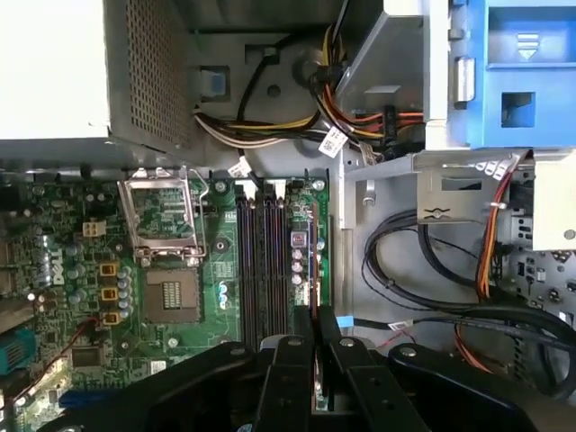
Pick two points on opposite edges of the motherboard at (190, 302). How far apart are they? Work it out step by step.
Real size ≈ 22.5 cm
Edge pixels: (24, 305), (328, 301)
Size in pixels = √((328 − 24)² + (305 − 301)²) = 304 px
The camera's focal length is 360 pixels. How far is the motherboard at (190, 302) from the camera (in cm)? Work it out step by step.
Distance from the camera = focal length × real size ÷ size in pixels = 360 × 22.5 ÷ 304 = 26.6 cm
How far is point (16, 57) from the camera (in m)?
0.114
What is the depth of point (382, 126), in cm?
23.9
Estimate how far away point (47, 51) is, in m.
0.114
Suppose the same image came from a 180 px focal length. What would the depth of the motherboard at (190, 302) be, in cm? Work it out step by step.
Distance from the camera = focal length × real size ÷ size in pixels = 180 × 22.5 ÷ 304 = 13.3 cm
